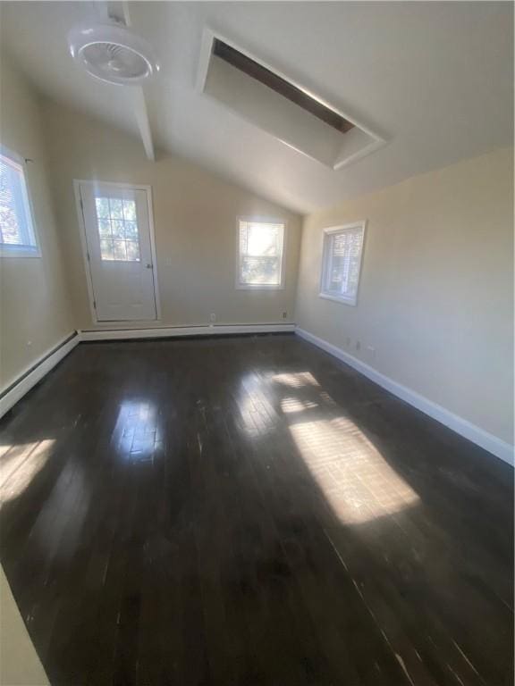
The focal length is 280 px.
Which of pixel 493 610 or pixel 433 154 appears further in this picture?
pixel 433 154

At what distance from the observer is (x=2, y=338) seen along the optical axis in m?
2.52

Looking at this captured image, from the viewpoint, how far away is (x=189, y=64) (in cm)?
218

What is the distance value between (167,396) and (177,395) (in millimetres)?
93

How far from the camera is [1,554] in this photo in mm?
1304

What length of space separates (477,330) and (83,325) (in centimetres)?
485

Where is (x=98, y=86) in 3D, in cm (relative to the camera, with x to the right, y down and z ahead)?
(-159, -258, 284)

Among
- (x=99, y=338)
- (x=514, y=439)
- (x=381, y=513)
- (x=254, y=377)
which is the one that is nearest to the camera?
(x=381, y=513)

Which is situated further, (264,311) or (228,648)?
(264,311)

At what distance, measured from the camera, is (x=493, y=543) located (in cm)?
145

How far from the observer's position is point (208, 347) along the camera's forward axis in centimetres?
427

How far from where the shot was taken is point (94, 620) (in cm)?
107

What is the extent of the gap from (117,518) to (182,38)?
3096 mm

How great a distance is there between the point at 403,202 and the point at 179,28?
7.55 ft

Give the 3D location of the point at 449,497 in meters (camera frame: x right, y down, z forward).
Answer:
(1.17, 0.94, 1.72)

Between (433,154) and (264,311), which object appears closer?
(433,154)

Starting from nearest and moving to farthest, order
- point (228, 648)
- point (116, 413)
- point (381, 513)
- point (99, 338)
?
point (228, 648) → point (381, 513) → point (116, 413) → point (99, 338)

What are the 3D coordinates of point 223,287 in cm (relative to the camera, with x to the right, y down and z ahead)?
(-57, -95, 482)

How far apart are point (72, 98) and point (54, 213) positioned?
136 cm

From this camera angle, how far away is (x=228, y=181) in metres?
4.36

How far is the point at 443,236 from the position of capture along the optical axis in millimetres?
2436

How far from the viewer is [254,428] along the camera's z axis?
233 cm

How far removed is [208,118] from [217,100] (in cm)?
43
